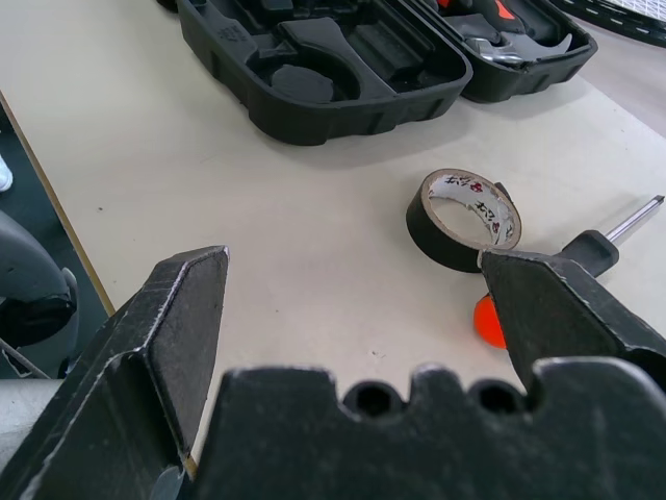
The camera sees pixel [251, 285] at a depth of one hundred fifty-eight millimetres.
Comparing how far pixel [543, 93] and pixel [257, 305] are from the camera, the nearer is pixel [257, 305].
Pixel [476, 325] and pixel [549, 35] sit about two hundred sixty-four millimetres from each other.
